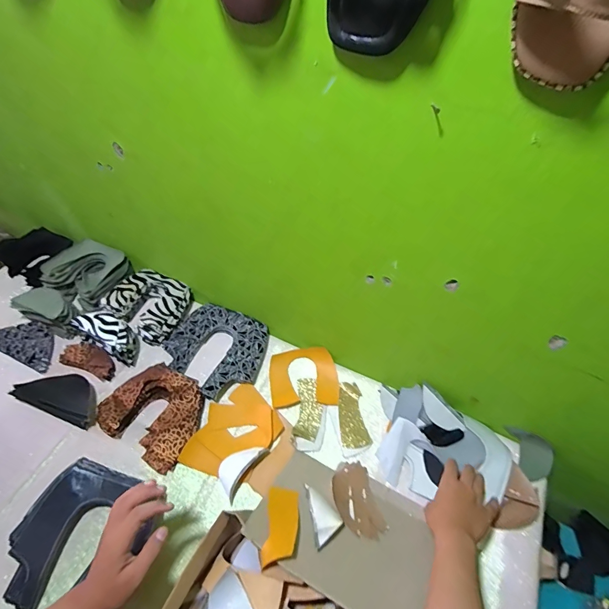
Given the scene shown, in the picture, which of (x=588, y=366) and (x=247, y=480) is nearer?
(x=588, y=366)

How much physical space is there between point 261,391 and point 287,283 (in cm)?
21.9

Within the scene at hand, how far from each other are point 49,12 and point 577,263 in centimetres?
71.9

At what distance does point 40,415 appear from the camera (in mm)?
676

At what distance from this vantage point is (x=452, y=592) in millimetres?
409

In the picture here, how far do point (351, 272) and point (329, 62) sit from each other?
273 millimetres

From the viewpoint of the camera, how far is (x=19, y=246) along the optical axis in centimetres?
89.8

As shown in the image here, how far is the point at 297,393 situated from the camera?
70.8cm

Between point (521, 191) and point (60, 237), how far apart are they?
3.180 feet

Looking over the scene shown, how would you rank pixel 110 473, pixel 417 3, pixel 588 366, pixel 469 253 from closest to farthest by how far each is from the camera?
pixel 417 3
pixel 469 253
pixel 588 366
pixel 110 473

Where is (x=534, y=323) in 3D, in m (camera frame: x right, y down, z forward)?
(0.303, 0.025, 0.488)

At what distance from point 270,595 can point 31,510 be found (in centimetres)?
38.4

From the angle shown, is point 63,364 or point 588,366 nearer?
point 588,366

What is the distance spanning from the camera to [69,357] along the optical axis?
0.723 metres

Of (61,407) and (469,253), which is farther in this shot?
(61,407)

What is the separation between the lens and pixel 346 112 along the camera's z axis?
1.307ft

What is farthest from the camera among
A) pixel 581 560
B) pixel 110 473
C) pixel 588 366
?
pixel 581 560

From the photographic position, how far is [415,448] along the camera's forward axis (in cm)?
64.9

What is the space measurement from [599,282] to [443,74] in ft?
0.956

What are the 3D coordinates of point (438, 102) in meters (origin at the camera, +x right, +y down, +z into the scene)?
(0.126, -0.191, 0.350)

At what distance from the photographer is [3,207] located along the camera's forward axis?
93.9 centimetres

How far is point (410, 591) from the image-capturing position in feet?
1.772

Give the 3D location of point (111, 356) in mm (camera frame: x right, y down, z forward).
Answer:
(-376, 101, 721)
